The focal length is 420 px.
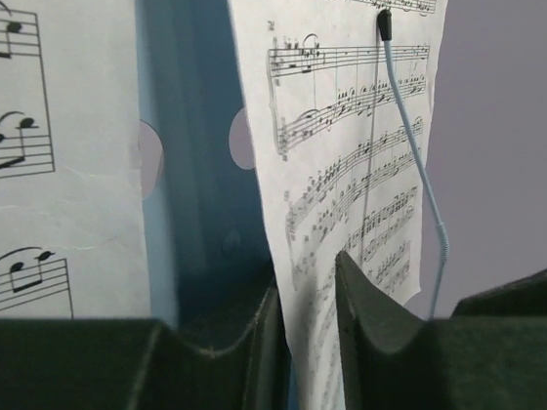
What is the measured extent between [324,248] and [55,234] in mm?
91

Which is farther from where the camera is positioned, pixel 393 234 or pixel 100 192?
pixel 393 234

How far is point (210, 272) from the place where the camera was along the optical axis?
0.123 m

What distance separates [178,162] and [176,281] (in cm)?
3.1

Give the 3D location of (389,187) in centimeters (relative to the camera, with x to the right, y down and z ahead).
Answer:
(6.3, -0.9, 22.2)

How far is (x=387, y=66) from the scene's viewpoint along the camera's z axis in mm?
187

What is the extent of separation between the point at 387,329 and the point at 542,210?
1.851 ft

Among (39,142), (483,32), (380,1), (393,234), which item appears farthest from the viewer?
(483,32)

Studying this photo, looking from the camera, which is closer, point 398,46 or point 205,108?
point 205,108

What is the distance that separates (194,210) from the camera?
0.368 ft

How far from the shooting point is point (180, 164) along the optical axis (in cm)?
10.5

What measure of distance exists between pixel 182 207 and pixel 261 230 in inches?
1.47

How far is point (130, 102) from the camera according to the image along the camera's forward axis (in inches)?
3.55

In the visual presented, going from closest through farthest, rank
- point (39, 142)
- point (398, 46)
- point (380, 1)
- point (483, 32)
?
1. point (39, 142)
2. point (380, 1)
3. point (398, 46)
4. point (483, 32)

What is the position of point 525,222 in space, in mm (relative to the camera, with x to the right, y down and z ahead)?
(346, 24, 542)

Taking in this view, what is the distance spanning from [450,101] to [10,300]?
0.557 m

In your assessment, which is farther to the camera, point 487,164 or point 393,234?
point 487,164

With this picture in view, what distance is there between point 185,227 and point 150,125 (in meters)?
0.028

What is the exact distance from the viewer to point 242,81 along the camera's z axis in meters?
0.103

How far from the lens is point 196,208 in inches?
4.43

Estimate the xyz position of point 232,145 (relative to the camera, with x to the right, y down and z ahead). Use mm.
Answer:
(-11, -17, 120)

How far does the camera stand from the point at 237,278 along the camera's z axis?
0.443 ft

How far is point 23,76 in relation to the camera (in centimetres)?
7.6
